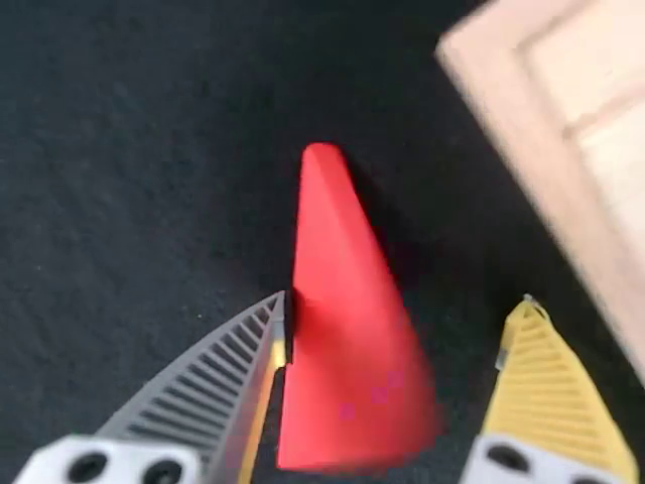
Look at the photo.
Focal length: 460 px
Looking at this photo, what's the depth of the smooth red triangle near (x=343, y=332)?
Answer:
10.8 cm
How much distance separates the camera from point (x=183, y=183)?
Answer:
11.3 cm
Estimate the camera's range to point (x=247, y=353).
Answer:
10.2 cm
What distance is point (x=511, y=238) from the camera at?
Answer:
11.3 cm
